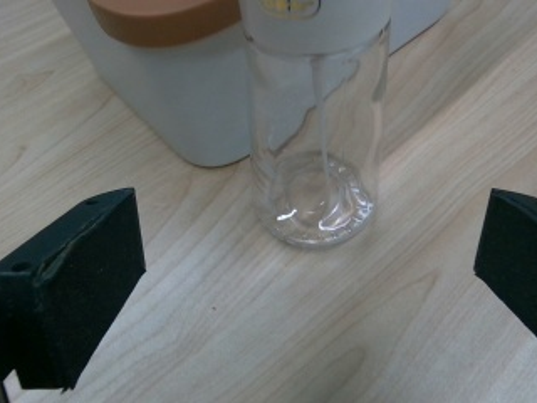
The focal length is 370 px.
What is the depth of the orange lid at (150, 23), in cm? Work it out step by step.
Physical size ≈ 4.9 cm
Endpoints: (99, 23), (232, 23)
Size in the image = 232 − 99 = 133 px
Depth = focal length × physical size ÷ size in the image = 370 × 4.9 ÷ 133 = 13.6 cm
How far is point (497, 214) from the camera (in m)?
0.086
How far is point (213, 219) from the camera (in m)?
0.193
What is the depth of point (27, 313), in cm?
6.2
